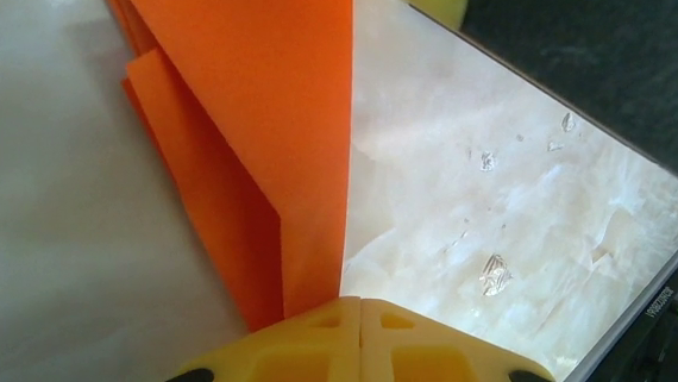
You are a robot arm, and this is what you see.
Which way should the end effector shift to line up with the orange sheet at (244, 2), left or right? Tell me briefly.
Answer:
It's left for the orange sheet at (244, 2).
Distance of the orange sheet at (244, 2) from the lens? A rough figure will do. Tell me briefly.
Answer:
It's 7 centimetres away.
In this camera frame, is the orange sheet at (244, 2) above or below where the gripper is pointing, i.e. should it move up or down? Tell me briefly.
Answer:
In the picture, up.
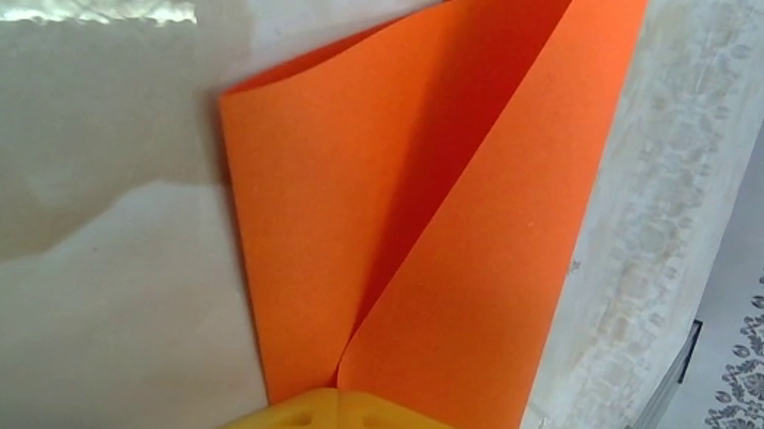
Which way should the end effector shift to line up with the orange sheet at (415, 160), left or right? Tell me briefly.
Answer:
It's right for the orange sheet at (415, 160).
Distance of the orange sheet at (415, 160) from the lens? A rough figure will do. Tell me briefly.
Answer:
It's 9 centimetres away.
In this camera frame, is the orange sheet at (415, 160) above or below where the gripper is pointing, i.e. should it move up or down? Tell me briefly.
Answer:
In the picture, up.
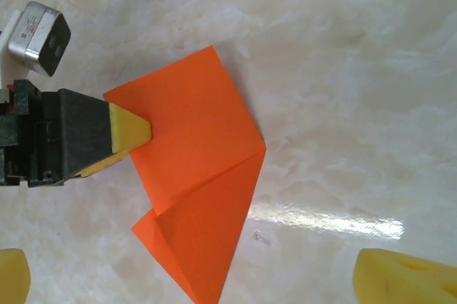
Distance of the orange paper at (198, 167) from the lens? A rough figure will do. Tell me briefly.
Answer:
It's 25 centimetres away.
